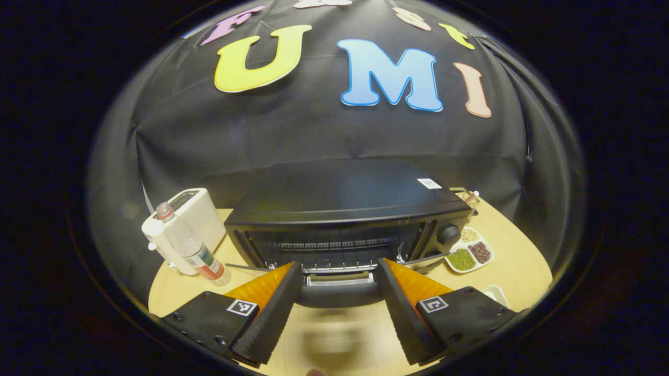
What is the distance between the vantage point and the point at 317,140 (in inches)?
18.83

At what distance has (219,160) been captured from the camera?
468mm

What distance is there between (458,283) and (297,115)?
24.60 inches

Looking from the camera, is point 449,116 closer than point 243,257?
No

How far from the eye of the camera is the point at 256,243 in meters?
0.22

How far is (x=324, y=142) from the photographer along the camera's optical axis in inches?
19.06

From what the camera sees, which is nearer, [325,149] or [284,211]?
[284,211]

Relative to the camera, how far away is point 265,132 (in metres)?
0.45

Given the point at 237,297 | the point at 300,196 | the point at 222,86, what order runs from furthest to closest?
1. the point at 222,86
2. the point at 300,196
3. the point at 237,297

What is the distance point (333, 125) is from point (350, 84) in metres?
0.16

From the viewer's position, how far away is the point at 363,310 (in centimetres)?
20.9

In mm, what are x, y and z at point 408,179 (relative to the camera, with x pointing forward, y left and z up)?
(281, -135, 24)

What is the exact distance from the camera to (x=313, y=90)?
1.312 feet

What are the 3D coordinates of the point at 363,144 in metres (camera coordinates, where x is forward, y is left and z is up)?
(0.495, -0.090, 0.167)

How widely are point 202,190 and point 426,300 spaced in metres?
0.51

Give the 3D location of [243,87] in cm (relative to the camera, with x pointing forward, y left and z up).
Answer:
(35.6, 27.7, 35.8)

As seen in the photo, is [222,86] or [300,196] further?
[222,86]

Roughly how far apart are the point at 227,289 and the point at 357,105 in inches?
24.71

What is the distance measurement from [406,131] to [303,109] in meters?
0.33

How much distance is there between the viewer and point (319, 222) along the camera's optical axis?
0.18 meters

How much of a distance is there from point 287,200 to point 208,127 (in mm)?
479

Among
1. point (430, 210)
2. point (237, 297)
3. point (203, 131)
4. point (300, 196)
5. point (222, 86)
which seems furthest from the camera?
point (203, 131)

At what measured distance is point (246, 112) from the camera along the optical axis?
40.5 centimetres
